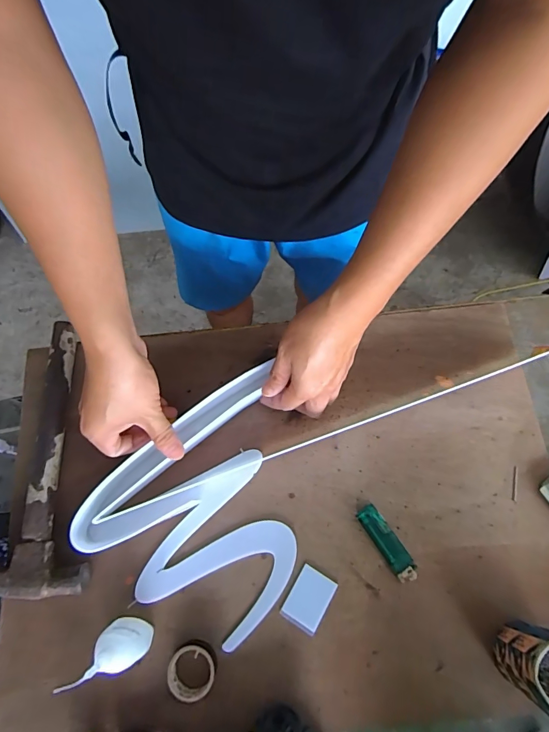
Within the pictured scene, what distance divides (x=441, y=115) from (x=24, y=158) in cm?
30.4

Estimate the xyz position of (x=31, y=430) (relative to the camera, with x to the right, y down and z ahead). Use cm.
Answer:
(-27.3, 7.3, 45.6)

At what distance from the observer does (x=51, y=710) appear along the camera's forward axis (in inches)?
15.15

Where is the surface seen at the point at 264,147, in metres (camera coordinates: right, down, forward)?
(-0.010, -0.214, 0.397)

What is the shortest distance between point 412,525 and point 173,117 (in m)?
0.465

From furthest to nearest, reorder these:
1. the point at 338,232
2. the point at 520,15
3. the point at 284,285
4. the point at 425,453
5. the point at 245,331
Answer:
the point at 284,285 > the point at 338,232 > the point at 245,331 > the point at 425,453 > the point at 520,15

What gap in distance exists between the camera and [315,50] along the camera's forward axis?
0.853 feet

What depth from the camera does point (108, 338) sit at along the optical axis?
0.352 m

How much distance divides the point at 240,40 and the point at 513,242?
52.45 inches

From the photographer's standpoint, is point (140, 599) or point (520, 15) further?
point (140, 599)

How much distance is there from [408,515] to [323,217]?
0.385 m

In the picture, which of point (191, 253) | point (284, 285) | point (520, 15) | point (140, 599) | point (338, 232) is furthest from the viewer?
point (284, 285)

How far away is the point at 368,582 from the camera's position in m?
0.420

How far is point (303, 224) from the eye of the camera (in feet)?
1.820

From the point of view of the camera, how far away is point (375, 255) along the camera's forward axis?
0.330m

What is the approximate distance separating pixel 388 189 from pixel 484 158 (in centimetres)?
7.0

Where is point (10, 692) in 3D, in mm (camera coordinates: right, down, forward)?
(-254, 315, 391)

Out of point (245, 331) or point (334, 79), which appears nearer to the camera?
point (334, 79)

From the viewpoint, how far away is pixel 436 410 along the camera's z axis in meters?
0.473

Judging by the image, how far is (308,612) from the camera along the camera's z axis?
410 mm

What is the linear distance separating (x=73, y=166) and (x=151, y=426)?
0.769 ft

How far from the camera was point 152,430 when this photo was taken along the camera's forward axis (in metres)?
0.400
